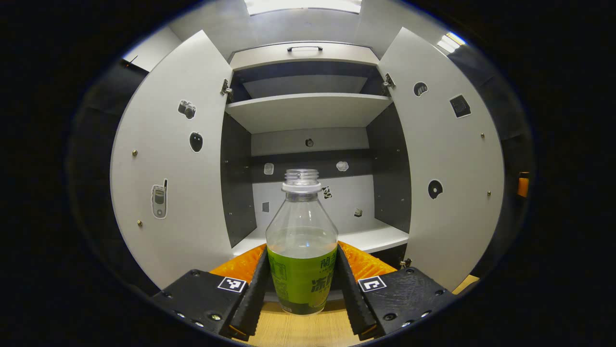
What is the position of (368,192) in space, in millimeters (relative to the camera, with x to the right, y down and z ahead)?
(247, 72, 567)

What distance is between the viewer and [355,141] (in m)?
0.57

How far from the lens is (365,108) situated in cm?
40.5

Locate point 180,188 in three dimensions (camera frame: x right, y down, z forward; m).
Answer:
(-0.191, 0.021, 0.175)

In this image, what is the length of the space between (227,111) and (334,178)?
0.44 meters

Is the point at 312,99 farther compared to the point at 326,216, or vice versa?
the point at 312,99

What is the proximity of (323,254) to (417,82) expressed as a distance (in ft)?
1.25

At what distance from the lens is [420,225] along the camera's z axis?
0.852 feet

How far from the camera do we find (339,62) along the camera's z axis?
13.46 inches

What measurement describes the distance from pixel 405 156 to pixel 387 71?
0.935ft

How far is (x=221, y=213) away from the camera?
0.30 m

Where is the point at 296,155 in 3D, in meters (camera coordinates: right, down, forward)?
(-0.035, -0.088, 0.562)

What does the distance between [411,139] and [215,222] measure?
1.574 feet

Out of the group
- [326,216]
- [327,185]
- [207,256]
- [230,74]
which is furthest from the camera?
[327,185]

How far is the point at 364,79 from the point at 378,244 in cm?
60.9

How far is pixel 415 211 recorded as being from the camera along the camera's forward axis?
0.29m

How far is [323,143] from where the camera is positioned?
0.57 meters

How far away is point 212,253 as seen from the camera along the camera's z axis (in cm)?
22.1

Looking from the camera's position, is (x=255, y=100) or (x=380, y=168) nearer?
(x=255, y=100)

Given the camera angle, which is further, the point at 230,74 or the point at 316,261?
the point at 230,74

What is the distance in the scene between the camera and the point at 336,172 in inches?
22.21

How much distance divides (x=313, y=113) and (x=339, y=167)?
24.6 centimetres

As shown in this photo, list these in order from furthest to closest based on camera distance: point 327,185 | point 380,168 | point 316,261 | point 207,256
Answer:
point 327,185 → point 380,168 → point 207,256 → point 316,261
